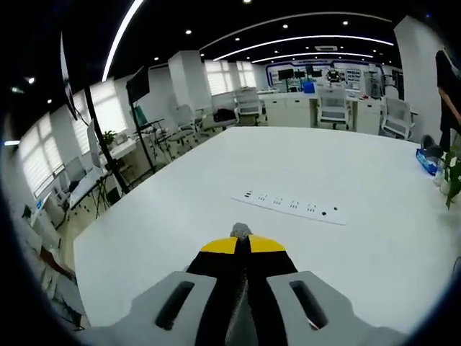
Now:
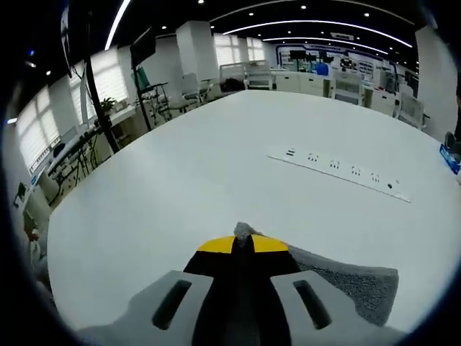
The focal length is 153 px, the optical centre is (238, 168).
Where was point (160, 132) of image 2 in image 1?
[160, 177]
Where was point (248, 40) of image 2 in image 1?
[238, 63]
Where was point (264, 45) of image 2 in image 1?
[254, 66]
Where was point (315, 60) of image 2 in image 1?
[304, 76]
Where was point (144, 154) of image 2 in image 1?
[150, 197]
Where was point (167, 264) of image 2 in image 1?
[170, 264]
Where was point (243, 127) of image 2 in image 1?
[220, 173]
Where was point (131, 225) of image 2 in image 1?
[148, 245]
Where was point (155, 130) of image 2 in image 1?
[157, 174]
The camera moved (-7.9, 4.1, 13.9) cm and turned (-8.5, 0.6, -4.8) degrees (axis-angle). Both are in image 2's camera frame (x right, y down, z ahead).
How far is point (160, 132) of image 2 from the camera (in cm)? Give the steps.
In image 1: (160, 177)
Lens distortion: too large to triangulate
Depth ≈ 45.3 cm
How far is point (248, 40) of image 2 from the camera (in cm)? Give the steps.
In image 1: (238, 63)
Lens distortion: too large to triangulate
Depth ≈ 469.7 cm
